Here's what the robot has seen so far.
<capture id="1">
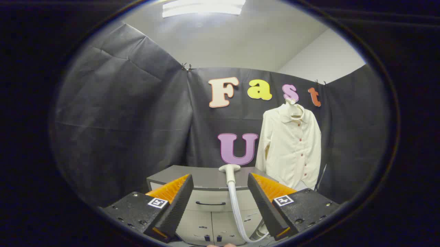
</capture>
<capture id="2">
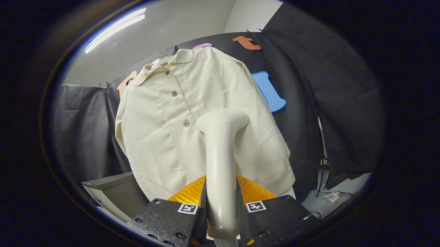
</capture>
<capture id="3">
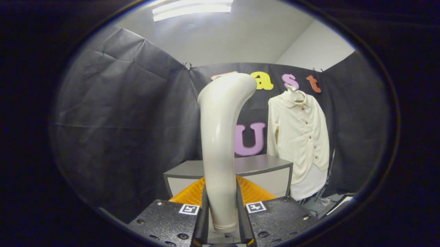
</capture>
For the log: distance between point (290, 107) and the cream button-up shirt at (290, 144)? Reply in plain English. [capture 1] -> It's about 0.270 meters.
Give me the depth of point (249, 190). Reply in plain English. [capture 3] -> Looks like 0.096 meters.
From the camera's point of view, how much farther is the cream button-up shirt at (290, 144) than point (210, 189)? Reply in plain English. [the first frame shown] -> 0.184 meters, approximately.
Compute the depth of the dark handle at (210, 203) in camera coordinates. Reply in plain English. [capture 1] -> Depth: 0.325 meters.
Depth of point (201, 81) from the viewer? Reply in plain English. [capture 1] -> It's about 0.939 meters away.
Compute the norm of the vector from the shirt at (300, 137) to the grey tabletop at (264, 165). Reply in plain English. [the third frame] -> Roughly 0.294 meters.
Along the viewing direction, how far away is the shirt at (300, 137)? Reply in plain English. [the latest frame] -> Estimated at 0.521 meters.
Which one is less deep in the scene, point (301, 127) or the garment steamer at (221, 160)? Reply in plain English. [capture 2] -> Looks like the garment steamer at (221, 160).
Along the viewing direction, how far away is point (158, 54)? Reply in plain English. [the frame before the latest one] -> Somewhere near 0.659 meters.
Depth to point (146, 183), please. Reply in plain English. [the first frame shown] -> Somewhere near 0.458 meters.
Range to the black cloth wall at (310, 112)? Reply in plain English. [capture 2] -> Somewhere near 0.555 meters.
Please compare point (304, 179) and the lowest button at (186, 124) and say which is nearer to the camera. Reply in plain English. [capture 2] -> The lowest button at (186, 124) is closest.
